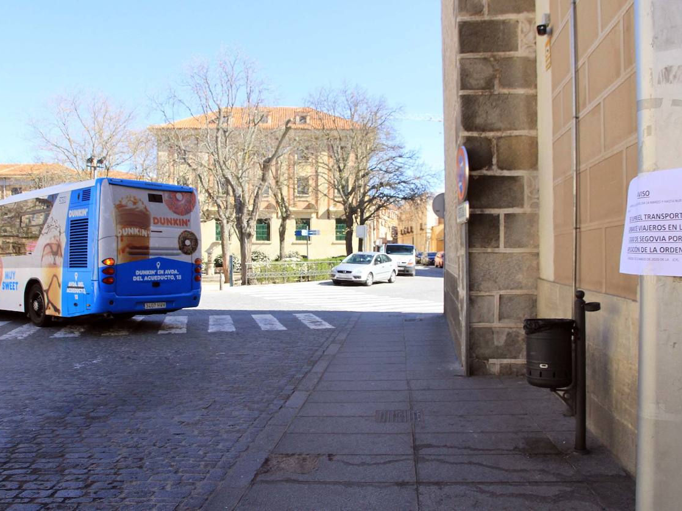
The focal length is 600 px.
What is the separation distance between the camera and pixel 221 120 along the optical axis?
1117 inches

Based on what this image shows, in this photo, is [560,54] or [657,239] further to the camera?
[560,54]

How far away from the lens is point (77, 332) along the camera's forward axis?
40.2 ft

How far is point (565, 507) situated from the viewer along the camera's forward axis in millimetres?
3355

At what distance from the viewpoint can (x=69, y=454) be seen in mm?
4498

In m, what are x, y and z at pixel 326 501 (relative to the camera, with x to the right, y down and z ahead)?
(-0.08, 1.44, 3.51)

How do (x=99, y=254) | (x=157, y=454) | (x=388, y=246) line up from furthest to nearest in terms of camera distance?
(x=388, y=246), (x=99, y=254), (x=157, y=454)

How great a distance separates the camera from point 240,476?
394cm

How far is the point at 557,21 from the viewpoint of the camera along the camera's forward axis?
5.77m

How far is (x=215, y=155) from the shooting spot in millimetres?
28753

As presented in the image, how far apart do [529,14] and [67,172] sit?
35715 mm

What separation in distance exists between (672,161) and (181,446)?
153 inches

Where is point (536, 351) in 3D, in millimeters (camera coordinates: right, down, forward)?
(1386, 685, 4308)

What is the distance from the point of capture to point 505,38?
6.96 meters

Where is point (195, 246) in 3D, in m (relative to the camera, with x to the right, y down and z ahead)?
(-3.07, -0.19, 12.59)

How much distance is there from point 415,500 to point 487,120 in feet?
15.5

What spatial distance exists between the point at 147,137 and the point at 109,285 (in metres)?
26.3

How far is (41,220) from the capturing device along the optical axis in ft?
40.6

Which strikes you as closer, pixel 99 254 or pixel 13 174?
pixel 99 254

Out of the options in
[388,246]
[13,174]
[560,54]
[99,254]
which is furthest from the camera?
[13,174]

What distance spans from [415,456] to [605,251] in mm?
1990

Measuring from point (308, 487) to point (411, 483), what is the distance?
2.10ft

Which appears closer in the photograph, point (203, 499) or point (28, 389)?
point (203, 499)
